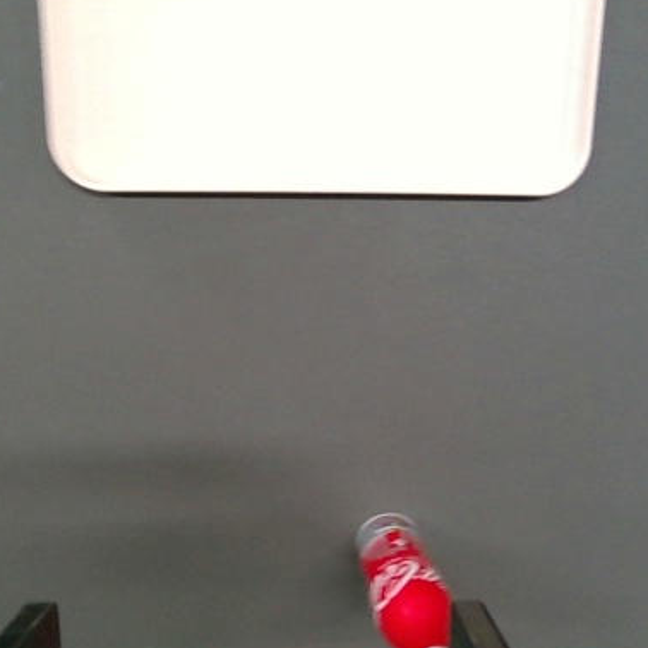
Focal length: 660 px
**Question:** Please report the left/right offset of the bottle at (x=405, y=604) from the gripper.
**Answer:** 83 mm right.

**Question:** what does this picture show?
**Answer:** A wrist camera view of a grey surface with a white tray at the top and a red Coca-Cola bottle by the gripper at the bottom.

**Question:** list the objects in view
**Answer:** white tray, red Coca-Cola bottle, dark gripper fingers

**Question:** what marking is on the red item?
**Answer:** It has white cursive lettering on its red surface.

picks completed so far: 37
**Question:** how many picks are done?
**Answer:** 37 picks

